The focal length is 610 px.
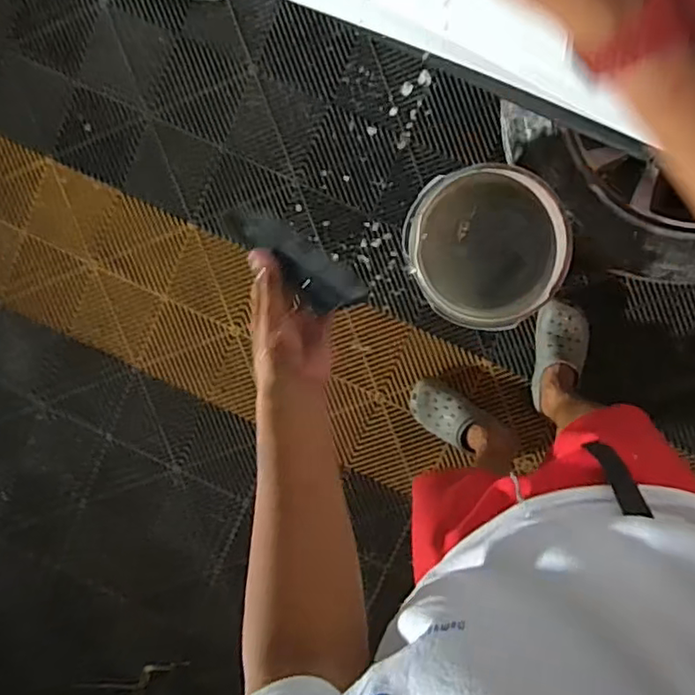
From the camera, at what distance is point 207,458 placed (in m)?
1.678

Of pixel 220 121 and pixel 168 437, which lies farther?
pixel 168 437

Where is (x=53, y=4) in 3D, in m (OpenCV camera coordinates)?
(-0.719, -0.841, 1.527)

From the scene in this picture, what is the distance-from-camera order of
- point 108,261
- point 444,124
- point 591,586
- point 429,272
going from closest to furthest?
point 591,586 → point 429,272 → point 444,124 → point 108,261

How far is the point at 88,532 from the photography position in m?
1.707

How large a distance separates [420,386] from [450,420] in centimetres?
11.1

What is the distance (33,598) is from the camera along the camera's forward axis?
1.703m

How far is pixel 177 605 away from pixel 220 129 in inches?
50.53

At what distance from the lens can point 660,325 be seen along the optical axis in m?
1.395

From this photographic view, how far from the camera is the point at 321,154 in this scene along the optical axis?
1.499 m

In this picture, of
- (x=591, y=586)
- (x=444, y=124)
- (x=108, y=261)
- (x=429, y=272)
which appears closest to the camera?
(x=591, y=586)

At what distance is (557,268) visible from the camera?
1.166m

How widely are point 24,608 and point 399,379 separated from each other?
3.894 ft

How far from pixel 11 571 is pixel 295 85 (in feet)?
4.934

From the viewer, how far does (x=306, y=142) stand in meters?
1.500

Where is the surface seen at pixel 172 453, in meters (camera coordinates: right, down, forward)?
(-0.479, 0.292, 1.715)

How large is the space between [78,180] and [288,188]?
53.5 cm

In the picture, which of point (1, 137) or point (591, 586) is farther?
point (1, 137)

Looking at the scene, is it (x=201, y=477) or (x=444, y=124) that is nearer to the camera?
(x=444, y=124)

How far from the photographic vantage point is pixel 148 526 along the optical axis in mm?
1727

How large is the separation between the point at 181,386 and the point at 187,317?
195 millimetres

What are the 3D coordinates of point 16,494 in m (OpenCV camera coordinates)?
(-0.901, 0.400, 1.726)

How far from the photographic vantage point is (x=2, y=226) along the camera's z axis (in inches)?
64.66
